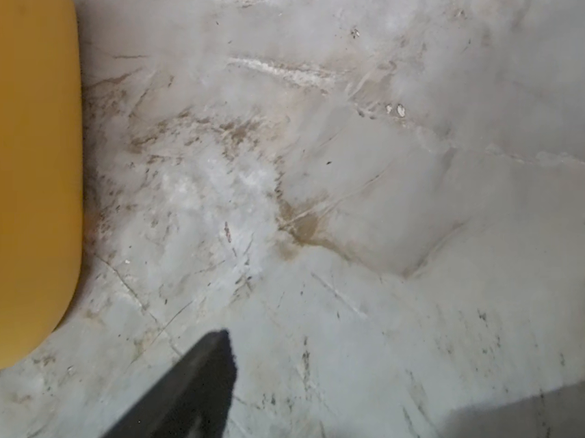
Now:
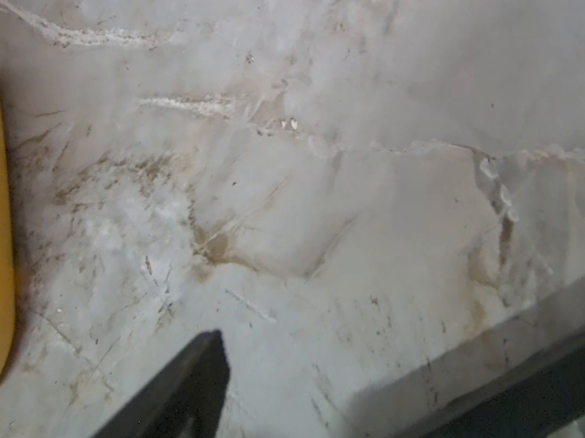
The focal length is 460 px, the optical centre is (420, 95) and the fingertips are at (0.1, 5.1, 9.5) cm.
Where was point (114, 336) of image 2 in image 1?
[185, 299]
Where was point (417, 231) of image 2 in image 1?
[537, 250]
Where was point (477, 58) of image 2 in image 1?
out of view
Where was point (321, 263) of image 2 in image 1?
[422, 264]
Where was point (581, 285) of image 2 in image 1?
out of view
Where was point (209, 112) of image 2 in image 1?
[305, 83]
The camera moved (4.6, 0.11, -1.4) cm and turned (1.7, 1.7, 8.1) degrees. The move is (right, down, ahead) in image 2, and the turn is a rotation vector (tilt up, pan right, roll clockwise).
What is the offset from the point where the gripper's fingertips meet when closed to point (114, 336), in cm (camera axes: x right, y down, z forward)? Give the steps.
In image 1: (185, 299)
Lens distortion: small
With the camera's turn undone = (185, 299) rotated by (-1.7, -1.7, -8.1) degrees = (197, 352)
Shift in x = 197 - 114 = 83 px
Pixels from centre = 197 - 420 = -223 px
Depth = (focal length * move right - pixels from centre * move ahead) / shift = (460 * 4.6 - (-223) * (-1.4)) / 83 = (2116 - 312.2) / 83 = 1803.8 / 83 = 21.7 cm
Right of the camera ~ -14.5 cm
Down from the camera ~ 10.7 cm
Offset = (right, down, depth) - fingertips = (-14.5, 10.7, 21.7) - (0.1, 5.1, 9.5) = (-14.6, 5.6, 12.2) cm
Would the fingertips close on that exact spot? no
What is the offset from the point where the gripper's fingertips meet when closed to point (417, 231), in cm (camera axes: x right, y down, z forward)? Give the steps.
In image 1: (537, 250)
Lens distortion: small
With the camera's turn undone = (537, 250) rotated by (-1.7, -1.7, -8.1) degrees = (545, 247)
Shift in x = 545 - 417 = 128 px
Pixels from centre = 545 - 420 = 125 px
Depth = (focal length * move right - pixels from centre * move ahead) / shift = (460 * 4.6 - 125 * (-1.4)) / 128 = (2116 - (-175)) / 128 = 2291 / 128 = 17.9 cm
Right of the camera ~ -0.1 cm
Down from the camera ~ 5.0 cm
Offset = (right, down, depth) - fingertips = (-0.1, 5.0, 17.9) - (0.1, 5.1, 9.5) = (-0.2, -0.1, 8.4) cm
Would the fingertips close on that exact spot? no
